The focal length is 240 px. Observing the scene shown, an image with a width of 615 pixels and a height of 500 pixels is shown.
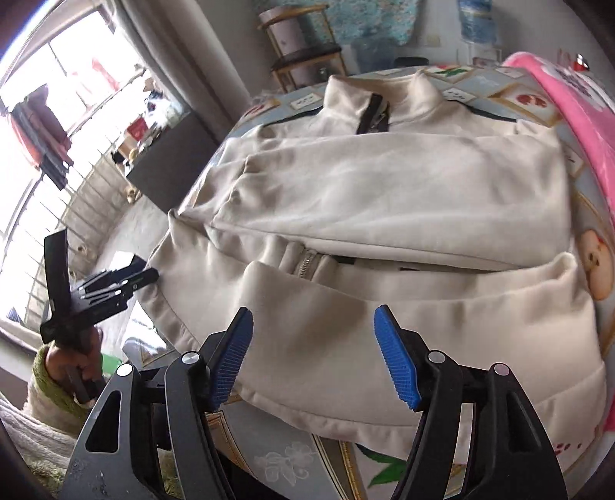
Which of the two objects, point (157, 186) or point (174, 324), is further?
point (157, 186)

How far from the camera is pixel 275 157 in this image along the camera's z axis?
0.842 ft

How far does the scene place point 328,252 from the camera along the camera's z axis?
183 mm

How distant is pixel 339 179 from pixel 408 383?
7.25 inches

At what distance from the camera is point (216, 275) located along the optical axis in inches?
8.17

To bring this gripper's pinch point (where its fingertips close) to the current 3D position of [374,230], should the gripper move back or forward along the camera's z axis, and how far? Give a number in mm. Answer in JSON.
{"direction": "forward", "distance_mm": 38}

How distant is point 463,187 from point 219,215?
0.23m

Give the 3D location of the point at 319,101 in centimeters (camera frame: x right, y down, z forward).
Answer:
(0.9, -26.5, 35.0)

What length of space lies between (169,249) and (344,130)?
0.26 meters

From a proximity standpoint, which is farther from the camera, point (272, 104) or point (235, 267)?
point (272, 104)

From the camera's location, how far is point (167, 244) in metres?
0.25

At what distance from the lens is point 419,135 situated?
207 mm

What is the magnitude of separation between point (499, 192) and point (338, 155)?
0.529 feet

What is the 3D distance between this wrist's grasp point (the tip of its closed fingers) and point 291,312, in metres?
0.03

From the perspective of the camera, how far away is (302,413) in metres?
0.13

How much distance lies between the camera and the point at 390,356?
89mm

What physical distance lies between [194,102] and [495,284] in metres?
1.69

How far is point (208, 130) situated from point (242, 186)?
1456 mm

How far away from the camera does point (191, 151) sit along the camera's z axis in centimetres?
124.8

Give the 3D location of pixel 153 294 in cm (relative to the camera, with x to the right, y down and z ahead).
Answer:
(-17.7, 4.4, 21.3)

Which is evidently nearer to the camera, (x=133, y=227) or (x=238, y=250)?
(x=238, y=250)

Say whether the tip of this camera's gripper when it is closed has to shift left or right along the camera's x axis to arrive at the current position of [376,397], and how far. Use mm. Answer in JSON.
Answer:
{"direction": "right", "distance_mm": 36}

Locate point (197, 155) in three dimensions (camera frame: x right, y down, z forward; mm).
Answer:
(-748, -628, 1291)

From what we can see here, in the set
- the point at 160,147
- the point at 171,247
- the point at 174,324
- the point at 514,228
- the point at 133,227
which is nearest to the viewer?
the point at 514,228

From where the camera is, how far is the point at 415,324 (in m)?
0.14

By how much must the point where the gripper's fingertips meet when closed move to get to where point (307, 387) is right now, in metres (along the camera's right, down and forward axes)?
(-0.005, 0.049, 0.004)

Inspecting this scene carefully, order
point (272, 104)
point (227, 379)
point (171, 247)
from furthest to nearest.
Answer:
point (272, 104) → point (171, 247) → point (227, 379)
